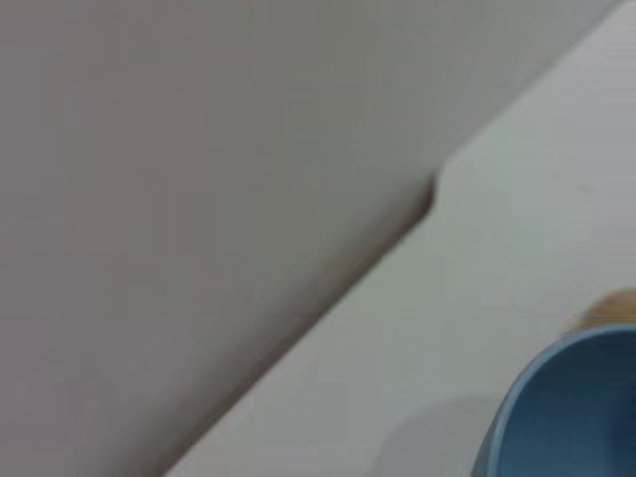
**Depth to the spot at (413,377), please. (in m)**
0.356 metres

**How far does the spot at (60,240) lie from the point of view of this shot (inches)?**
10.0 inches

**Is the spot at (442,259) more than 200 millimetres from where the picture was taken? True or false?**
true

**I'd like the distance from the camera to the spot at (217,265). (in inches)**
13.2 inches

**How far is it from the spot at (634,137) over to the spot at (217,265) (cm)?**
34.1 centimetres

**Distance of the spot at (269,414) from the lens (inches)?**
13.9 inches

